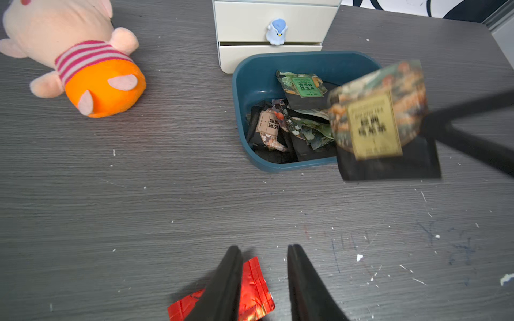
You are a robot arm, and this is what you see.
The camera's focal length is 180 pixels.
Q1. Report the depth value at the red bag at 253,288. Report lengths in mm. Reply in plain English.
A1. Along the camera's viewing axis, the red bag at 253,288 is 202 millimetres out.

Q2. Next: overall length of the yellow-labelled tea bag at 375,122. Report lengths in mm. Reply in plain English.
A2. Tip to tip, the yellow-labelled tea bag at 375,122 measures about 49 millimetres.

